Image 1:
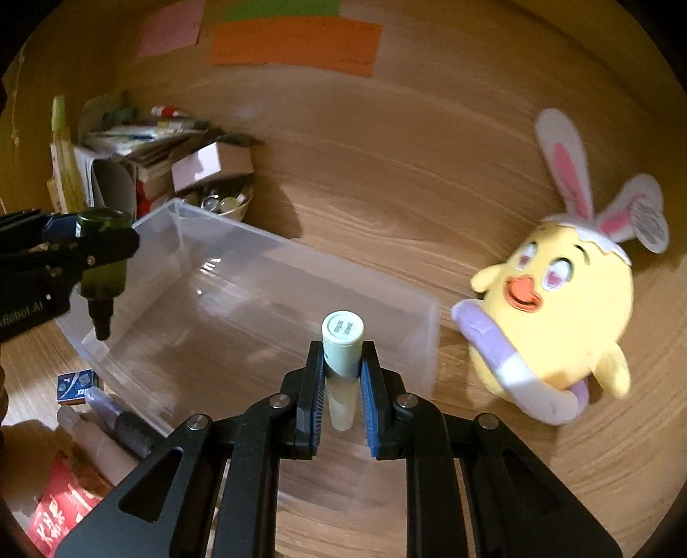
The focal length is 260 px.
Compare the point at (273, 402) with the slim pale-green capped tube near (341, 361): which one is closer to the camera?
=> the point at (273, 402)
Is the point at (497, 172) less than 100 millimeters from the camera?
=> no
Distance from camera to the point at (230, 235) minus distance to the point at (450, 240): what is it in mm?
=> approx. -68 millimeters
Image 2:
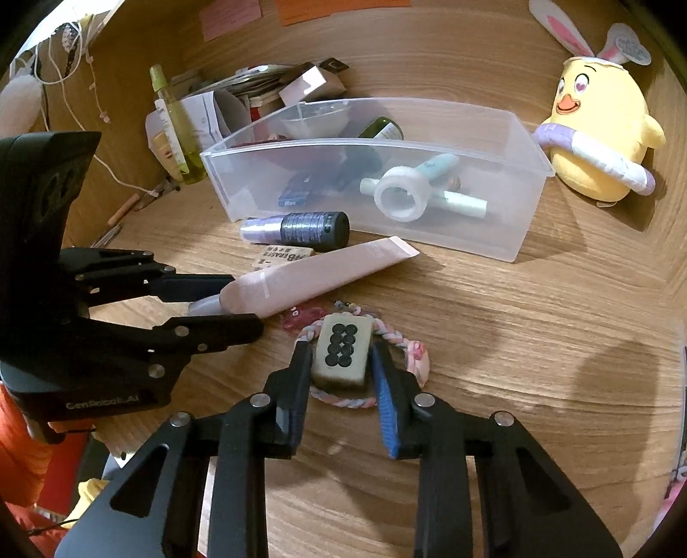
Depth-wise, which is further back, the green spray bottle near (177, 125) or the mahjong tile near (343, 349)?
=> the green spray bottle
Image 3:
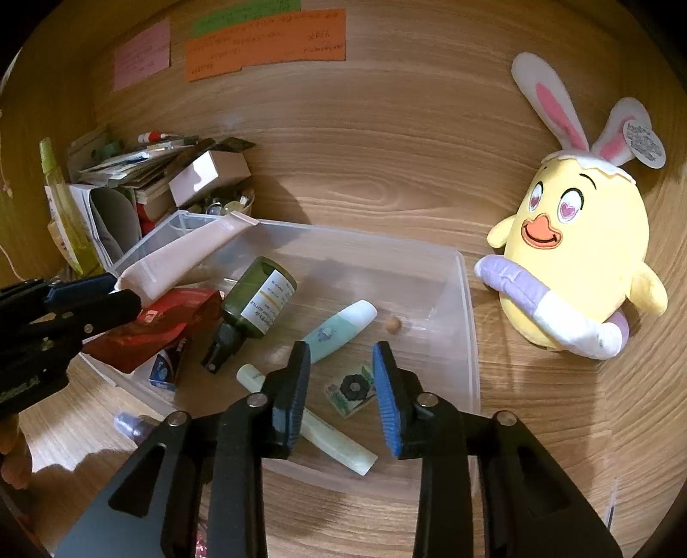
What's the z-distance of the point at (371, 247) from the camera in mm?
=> approx. 193 millimeters
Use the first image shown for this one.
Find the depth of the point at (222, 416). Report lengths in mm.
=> approx. 162 millimeters
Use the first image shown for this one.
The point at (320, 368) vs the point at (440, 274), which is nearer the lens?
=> the point at (320, 368)
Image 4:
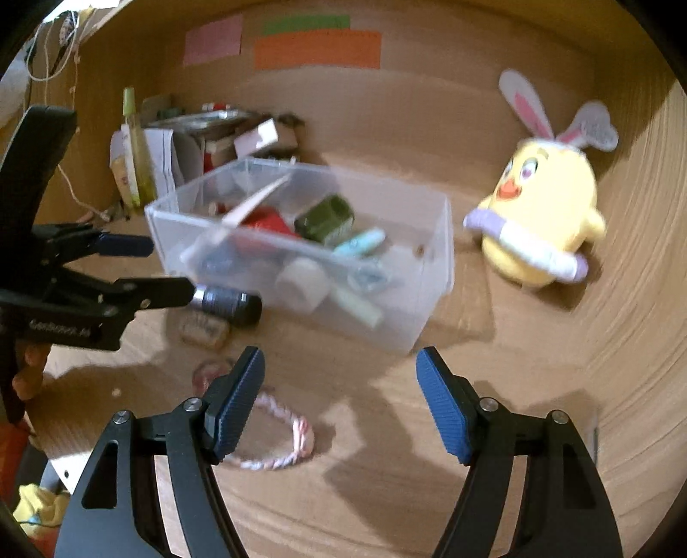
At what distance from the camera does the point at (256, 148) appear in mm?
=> approx. 328 millimeters
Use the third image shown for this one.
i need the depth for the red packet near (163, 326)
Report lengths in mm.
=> approx. 151 millimeters
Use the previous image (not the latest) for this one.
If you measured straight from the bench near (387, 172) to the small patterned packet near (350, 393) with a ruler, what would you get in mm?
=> approx. 224 millimeters
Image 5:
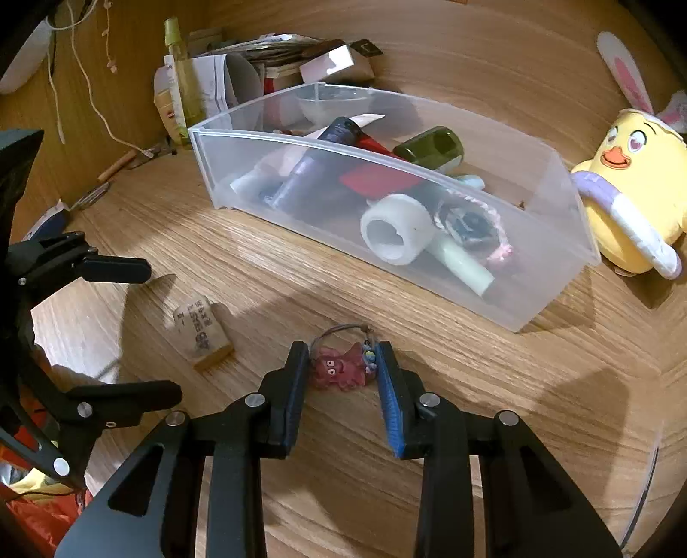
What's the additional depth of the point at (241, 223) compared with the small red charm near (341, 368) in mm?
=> approx. 73 millimeters
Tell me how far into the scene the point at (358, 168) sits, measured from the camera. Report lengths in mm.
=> approx. 114 millimeters
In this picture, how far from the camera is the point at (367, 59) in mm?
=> approx. 265 millimeters
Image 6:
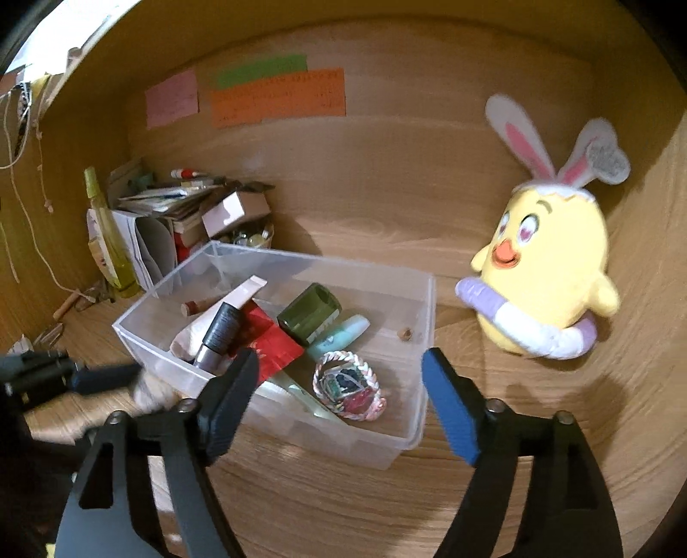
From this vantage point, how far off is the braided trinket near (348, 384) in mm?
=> approx. 209 millimeters
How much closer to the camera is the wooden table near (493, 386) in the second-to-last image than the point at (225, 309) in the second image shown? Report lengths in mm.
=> 27 millimeters
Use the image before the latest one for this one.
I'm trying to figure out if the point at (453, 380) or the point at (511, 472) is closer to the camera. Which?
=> the point at (511, 472)
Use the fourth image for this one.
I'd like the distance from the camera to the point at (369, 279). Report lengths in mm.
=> approx. 157 millimeters
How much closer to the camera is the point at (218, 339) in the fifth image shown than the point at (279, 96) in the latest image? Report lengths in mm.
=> 154 millimeters
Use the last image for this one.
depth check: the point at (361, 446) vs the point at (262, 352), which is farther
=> the point at (262, 352)
